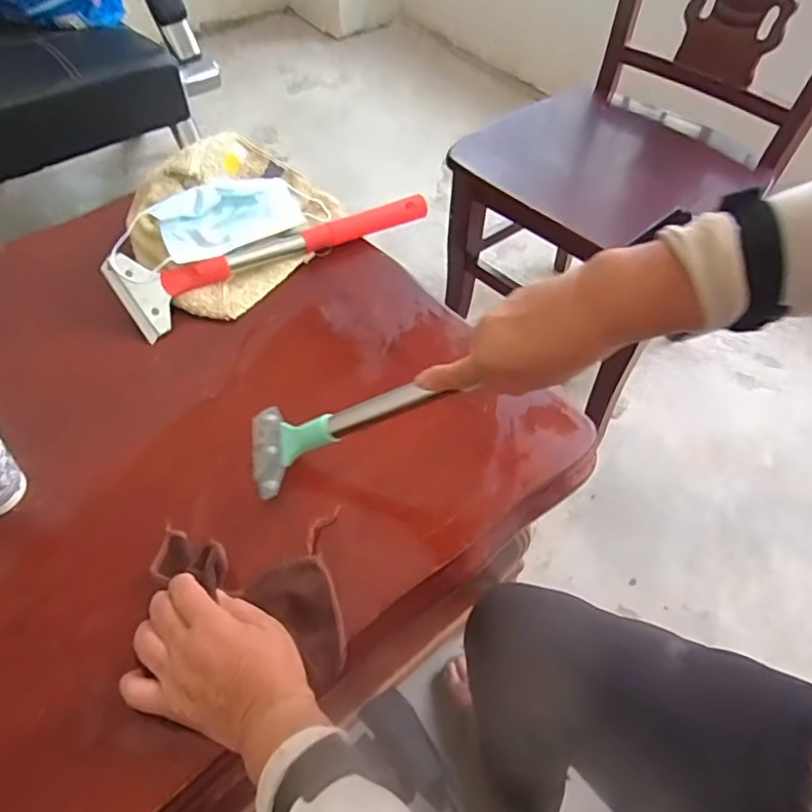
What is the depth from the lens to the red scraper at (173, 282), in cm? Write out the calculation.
Edge pixels: (137, 327), (422, 196)
True span across the line of sight: about 37.6 cm
Apparent span = sqrt((422 - 137)^2 + (327 - 196)^2) = 314 px
Focal length: about 610 px
Distance from the camera = focal length * true span / apparent span = 610 * 37.6 / 314 = 73.0 cm
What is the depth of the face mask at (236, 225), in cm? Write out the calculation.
Edge pixels: (162, 239), (290, 191)
True span across the line of sight: about 16.2 cm
Apparent span = sqrt((290 - 162)^2 + (239 - 191)^2) = 137 px
Distance from the camera = focal length * true span / apparent span = 610 * 16.2 / 137 = 72.1 cm
